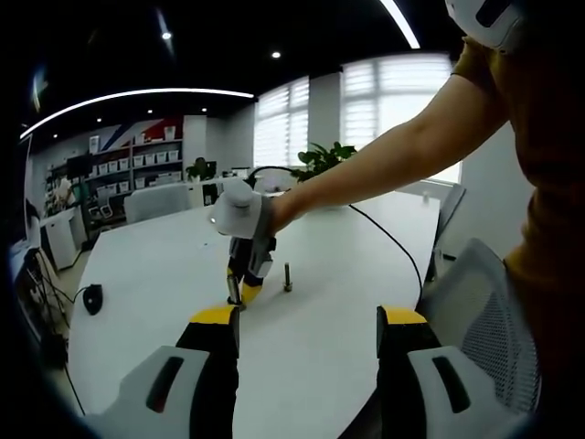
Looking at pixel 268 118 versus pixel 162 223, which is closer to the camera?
pixel 162 223

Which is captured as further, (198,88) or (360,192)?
(198,88)

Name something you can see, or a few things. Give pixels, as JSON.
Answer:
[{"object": "mesh chair", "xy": [475, 312]}]

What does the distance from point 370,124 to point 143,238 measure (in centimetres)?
250.0

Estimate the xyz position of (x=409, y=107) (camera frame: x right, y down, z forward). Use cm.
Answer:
(126.2, -136.6, 169.5)

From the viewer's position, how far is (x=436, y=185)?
1713mm

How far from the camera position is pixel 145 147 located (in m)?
2.883

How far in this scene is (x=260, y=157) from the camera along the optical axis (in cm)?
369.0

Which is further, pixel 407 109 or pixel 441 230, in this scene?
pixel 407 109

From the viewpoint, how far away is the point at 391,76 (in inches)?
66.78

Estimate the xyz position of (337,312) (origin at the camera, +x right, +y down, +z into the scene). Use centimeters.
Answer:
(6.4, 15.6, 31.6)

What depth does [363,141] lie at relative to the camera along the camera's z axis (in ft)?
7.291

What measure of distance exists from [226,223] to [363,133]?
2445 millimetres

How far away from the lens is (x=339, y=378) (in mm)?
190

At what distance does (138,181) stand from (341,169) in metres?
4.415

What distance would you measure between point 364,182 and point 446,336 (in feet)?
1.004

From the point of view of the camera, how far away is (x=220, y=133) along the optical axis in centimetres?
431.9

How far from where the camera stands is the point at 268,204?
26.9 cm
